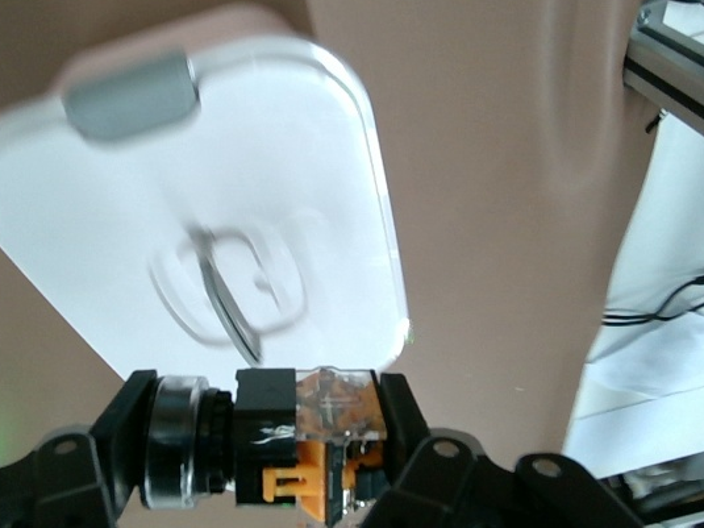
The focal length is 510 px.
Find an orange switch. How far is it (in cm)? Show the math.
Pixel: (309, 475)
Edges: (262, 481), (325, 481)
Size in the image = 325 - 262 = 63 px
True size ≈ 1.5 cm
Depth = focal length * true size / size in the image = 510 * 1.5 / 63 = 12.1 cm
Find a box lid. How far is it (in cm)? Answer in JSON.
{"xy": [179, 200], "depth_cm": 29.9}
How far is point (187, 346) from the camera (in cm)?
39.4
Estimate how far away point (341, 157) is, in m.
0.297
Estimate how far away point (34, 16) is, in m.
0.362
